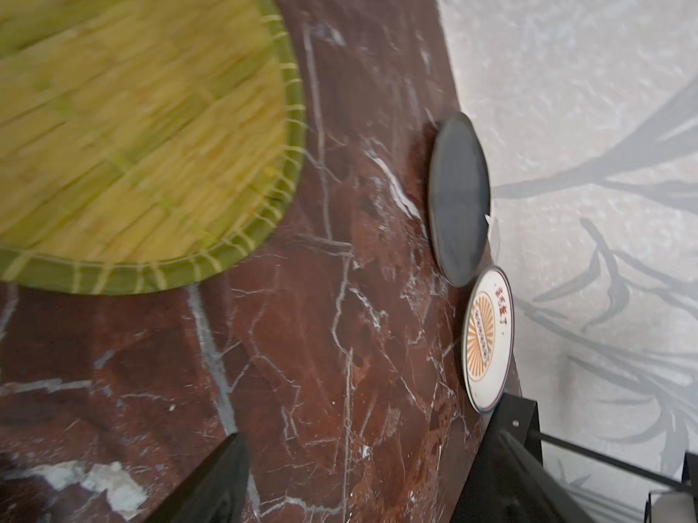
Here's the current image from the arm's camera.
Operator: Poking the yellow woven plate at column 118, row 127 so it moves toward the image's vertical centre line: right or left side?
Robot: Left.
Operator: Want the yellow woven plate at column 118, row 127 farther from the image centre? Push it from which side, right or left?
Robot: Right.
